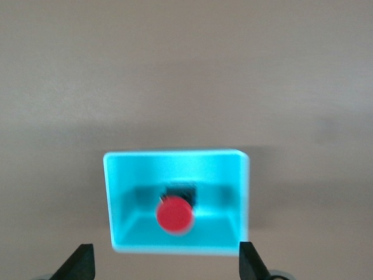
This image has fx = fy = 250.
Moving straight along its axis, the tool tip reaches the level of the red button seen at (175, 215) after 8.1 cm.
